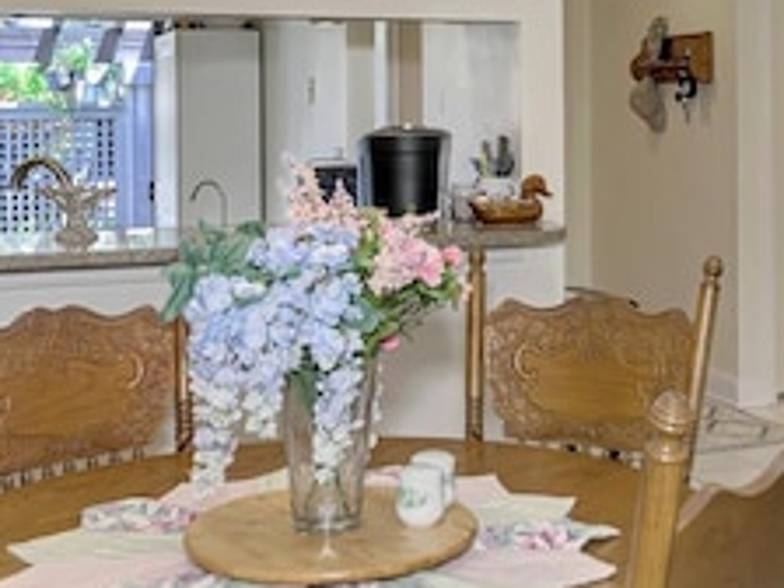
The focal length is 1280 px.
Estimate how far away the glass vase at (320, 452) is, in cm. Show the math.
Edge pixels: (362, 361), (345, 533)
Actual size ≈ 22.3 cm
Apparent size = √((362 - 345)² + (533 - 361)²) = 173 px
Distance = focal length · actual size / apparent size = 1280 · 22.3 / 173 = 165.0 cm
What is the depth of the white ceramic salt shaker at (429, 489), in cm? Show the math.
Edge pixels: (425, 449), (425, 528)
Actual size ≈ 10.5 cm
Apparent size = 528 - 449 = 79 px
Distance = focal length · actual size / apparent size = 1280 · 10.5 / 79 = 170.1 cm
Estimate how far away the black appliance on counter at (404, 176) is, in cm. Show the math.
Edge pixels: (403, 124), (403, 217)
Actual size ≈ 25.2 cm
Apparent size = 217 - 124 = 93 px
Distance = focal length · actual size / apparent size = 1280 · 25.2 / 93 = 346.8 cm
